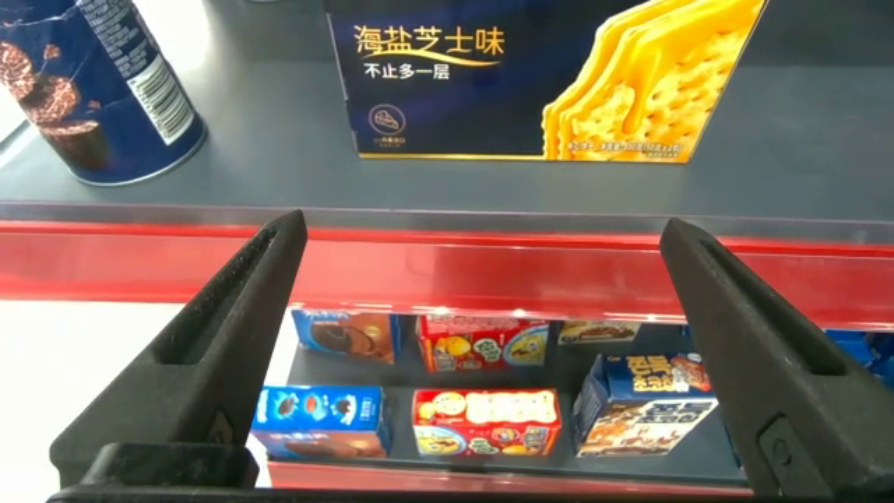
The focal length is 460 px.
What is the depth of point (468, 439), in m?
0.452
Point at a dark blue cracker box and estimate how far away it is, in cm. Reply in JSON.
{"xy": [545, 76], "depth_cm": 17.6}
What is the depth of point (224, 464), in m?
0.067
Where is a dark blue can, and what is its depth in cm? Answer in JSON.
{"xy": [119, 85], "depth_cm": 17.8}
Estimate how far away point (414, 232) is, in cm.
18.7
